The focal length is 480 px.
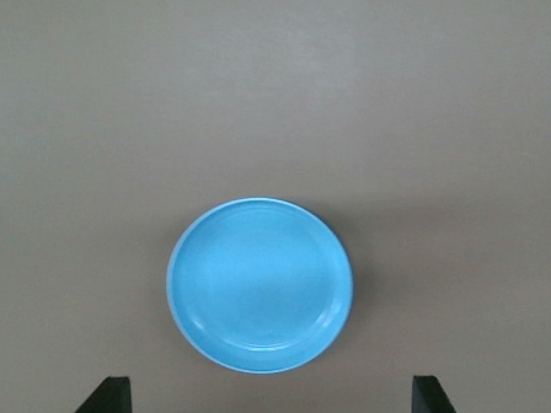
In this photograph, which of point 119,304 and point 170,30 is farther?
point 119,304

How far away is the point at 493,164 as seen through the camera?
50.1 centimetres

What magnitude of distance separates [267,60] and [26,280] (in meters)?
0.366

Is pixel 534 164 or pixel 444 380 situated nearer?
pixel 534 164

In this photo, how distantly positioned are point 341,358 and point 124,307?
255 millimetres

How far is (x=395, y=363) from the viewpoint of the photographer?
54.5 centimetres

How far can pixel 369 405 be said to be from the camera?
0.555 metres

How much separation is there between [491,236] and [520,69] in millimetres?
181

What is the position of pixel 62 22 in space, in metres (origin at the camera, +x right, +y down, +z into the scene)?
(-0.221, -0.191, 0.503)

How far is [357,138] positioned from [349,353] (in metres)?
0.246

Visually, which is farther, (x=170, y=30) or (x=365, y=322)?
(x=365, y=322)

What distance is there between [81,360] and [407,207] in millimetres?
415

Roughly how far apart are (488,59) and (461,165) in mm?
113

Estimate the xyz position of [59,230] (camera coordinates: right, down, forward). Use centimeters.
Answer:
(-23.9, 2.7, 54.2)

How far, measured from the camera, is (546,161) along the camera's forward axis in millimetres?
497

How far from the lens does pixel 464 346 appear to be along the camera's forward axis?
537 millimetres

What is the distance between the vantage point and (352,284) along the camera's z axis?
19.89 inches

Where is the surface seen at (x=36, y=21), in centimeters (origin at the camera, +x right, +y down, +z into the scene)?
(-24.7, -19.2, 50.5)

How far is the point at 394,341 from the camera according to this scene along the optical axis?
540 millimetres

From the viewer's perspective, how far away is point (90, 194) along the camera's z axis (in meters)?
0.533

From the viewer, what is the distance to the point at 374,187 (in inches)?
20.19
